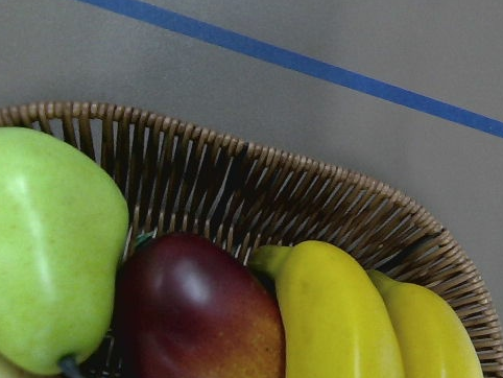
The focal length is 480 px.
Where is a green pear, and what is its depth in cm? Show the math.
Location: (44, 215)
Edge pixels: (42, 133), (42, 374)
Apparent span = 374 - 133 = 241 px
Real span ≈ 8.3 cm
Distance from the camera = focal length × real span / apparent span = 480 × 8.3 / 241 = 16.5 cm
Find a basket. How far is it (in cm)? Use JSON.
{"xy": [239, 192], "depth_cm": 23.1}
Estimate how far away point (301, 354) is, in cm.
14.9
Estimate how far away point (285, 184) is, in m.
0.231
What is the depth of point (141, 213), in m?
0.230
